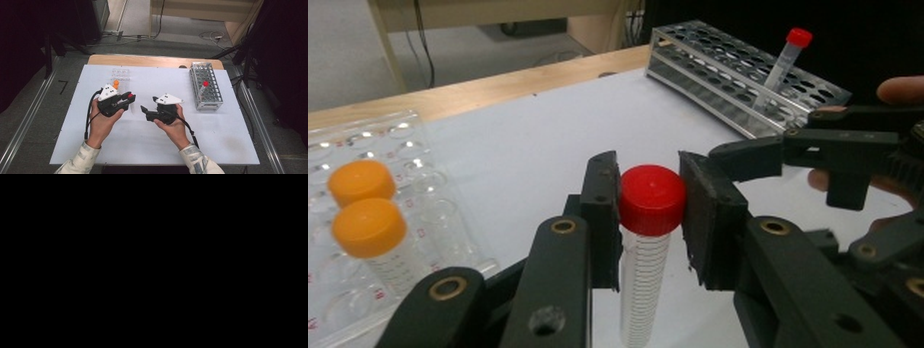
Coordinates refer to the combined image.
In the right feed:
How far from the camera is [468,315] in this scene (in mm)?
54

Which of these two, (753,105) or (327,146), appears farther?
(753,105)

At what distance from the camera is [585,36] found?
211.6 cm

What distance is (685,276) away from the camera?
25.2 centimetres

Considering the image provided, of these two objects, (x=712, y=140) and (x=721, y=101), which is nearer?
(x=712, y=140)

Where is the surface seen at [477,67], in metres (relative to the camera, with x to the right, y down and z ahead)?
(-0.778, -0.602, 1.765)

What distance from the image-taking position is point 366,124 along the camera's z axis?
222 millimetres

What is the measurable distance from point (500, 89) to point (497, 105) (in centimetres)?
7.7

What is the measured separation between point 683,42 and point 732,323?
1.127ft

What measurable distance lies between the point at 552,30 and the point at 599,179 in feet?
8.092

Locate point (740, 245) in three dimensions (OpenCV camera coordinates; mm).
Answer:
(31, 18, 78)

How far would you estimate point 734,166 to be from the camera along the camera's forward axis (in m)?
0.184

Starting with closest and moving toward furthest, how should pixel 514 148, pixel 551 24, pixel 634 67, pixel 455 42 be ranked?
pixel 514 148, pixel 634 67, pixel 455 42, pixel 551 24

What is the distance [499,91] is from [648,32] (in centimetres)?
124.4

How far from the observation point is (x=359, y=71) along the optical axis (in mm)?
1587

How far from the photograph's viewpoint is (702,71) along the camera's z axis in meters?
0.433

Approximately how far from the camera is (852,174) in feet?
0.545
